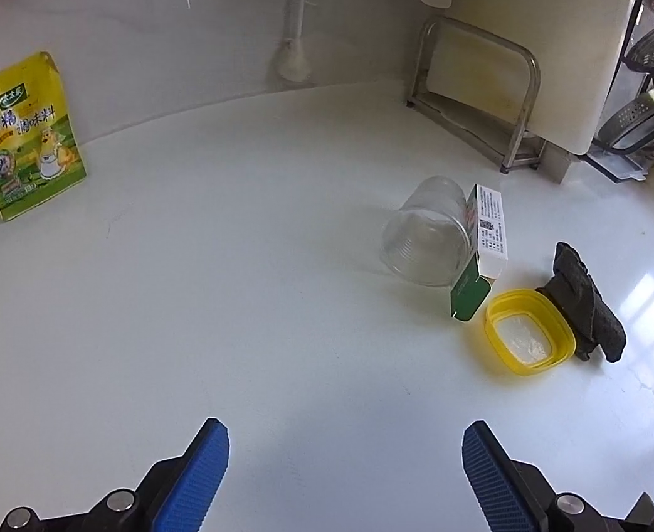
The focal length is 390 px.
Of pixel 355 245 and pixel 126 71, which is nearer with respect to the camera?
pixel 355 245

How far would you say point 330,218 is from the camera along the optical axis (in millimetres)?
356

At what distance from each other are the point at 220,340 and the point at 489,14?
50.4 centimetres

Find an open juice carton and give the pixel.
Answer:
(483, 237)

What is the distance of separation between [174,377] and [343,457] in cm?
12.1

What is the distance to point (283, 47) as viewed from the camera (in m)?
0.451

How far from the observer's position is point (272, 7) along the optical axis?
1.321ft

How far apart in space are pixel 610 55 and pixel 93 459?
58.7 cm

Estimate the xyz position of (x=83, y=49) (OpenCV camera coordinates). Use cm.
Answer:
(-27.6, -26.0, 32.3)

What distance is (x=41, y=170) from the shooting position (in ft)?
1.158

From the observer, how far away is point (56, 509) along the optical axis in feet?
0.516

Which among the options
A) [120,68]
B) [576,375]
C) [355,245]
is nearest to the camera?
[576,375]

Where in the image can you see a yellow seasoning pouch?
(27, 137)

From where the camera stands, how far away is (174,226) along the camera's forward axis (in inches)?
13.32

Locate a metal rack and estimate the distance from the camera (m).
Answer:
[478, 88], 0.458 m

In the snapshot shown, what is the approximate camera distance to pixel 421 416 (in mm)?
223

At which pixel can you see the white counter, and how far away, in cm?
(234,307), 27.6 cm

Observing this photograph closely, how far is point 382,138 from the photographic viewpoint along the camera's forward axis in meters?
0.486

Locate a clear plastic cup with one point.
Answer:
(424, 240)

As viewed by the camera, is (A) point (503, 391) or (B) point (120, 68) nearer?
(A) point (503, 391)

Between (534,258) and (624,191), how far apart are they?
36.5cm

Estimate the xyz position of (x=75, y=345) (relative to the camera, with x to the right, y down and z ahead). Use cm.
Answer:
(-19.2, 5.2, 24.2)

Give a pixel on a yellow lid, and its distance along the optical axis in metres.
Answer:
(527,332), 0.275 metres
